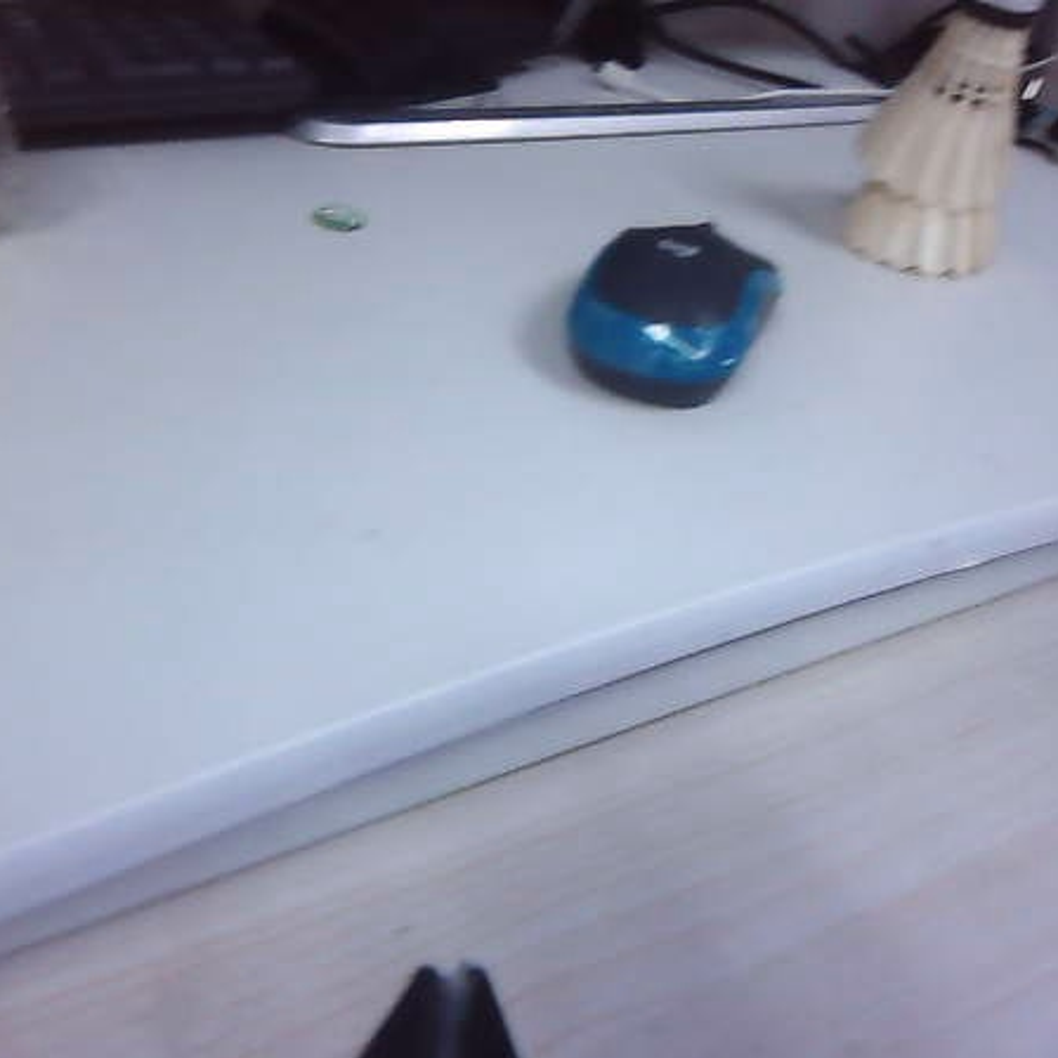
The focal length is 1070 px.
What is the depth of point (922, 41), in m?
0.733
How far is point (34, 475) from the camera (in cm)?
25.7
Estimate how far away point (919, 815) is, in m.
0.285
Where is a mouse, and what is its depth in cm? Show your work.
Position in the image: (669, 308)
Edges: (594, 264), (740, 359)
Span in the image = sqrt((740 - 594)**2 + (359 - 264)**2) = 174 px
True span ~ 5.2 cm
Depth = focal length * true span / span in the image = 1070 * 5.2 / 174 = 32.0 cm
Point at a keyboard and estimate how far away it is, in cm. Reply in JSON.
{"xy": [119, 69], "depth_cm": 40.7}
